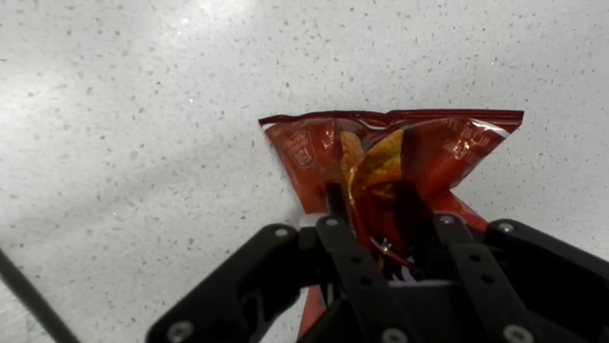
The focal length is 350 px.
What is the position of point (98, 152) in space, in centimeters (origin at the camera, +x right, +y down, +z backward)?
(-10.7, -1.0, -18.0)

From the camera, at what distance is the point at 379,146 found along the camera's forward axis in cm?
15.8

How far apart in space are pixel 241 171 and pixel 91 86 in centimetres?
8.7

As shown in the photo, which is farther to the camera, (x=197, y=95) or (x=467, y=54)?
(x=467, y=54)

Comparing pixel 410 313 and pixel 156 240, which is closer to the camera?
pixel 410 313

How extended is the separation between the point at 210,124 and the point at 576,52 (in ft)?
0.94

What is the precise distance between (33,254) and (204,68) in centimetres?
12.8

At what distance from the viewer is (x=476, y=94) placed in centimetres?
24.9

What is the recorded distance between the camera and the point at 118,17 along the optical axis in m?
0.18

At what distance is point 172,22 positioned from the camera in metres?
0.18

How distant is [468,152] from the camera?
0.555ft

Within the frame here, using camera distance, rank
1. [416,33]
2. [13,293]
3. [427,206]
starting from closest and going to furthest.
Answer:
1. [427,206]
2. [13,293]
3. [416,33]

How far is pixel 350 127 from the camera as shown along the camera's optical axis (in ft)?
0.57

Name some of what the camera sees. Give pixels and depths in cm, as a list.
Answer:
- speckled countertop (190,57): 18.9 cm
- red foil snack packet (380,166): 16.3 cm

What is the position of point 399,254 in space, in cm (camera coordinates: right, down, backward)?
(4.2, 3.7, -15.7)

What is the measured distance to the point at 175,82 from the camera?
18.8cm

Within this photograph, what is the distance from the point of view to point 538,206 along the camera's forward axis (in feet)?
0.92

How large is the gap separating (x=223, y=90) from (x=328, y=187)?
0.08 meters
